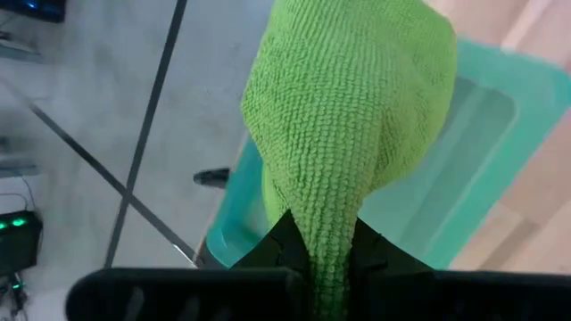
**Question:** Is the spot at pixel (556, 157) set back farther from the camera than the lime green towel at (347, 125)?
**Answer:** yes

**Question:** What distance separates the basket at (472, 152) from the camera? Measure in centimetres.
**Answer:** 23.1 cm

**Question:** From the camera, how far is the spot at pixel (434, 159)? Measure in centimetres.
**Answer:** 24.4 cm

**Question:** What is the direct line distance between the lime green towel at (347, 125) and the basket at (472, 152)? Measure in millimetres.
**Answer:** 193 mm

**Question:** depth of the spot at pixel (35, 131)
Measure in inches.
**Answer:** 94.1 in

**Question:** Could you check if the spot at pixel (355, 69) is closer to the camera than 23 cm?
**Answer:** yes

